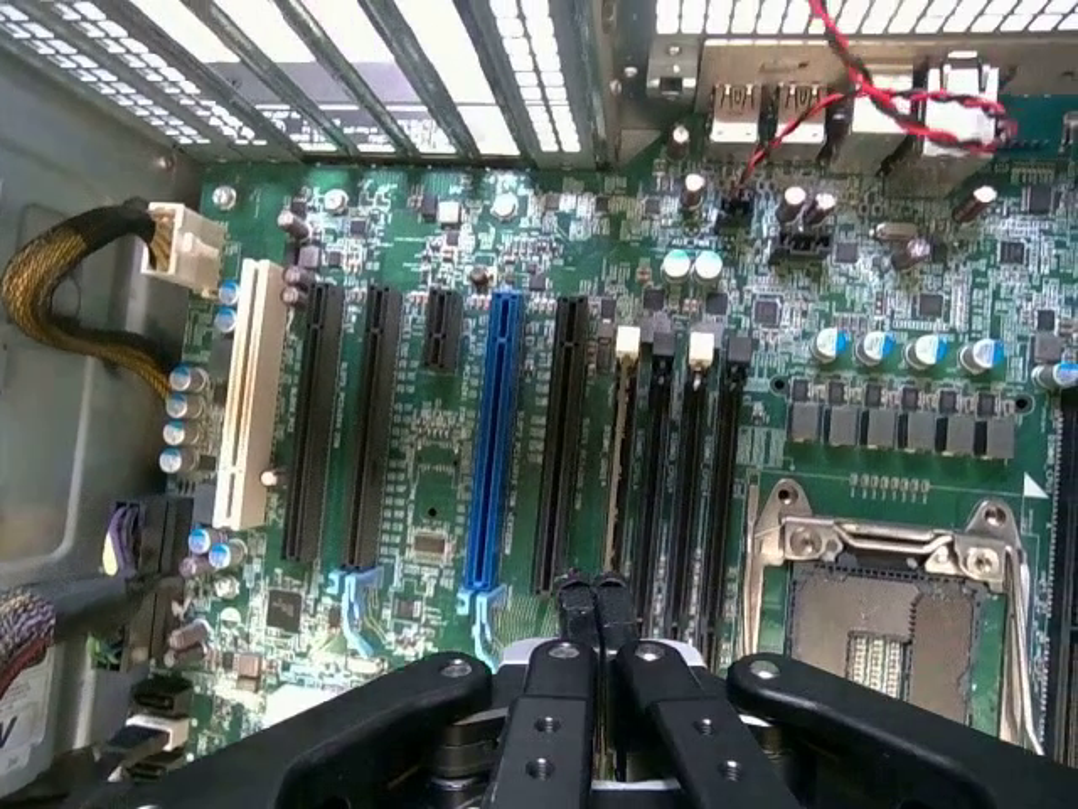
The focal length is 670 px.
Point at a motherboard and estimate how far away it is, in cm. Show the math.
Position in the image: (506, 422)
Endpoints: (172, 453), (1060, 446)
Size in pixels = √((1060 − 172)² + (453 − 446)²) = 888 px
True size ≈ 26.8 cm
Distance from the camera = focal length × true size / size in pixels = 670 × 26.8 / 888 = 20.2 cm
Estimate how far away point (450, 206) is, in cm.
21.4
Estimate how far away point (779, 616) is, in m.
0.191
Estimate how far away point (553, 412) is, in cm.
20.0
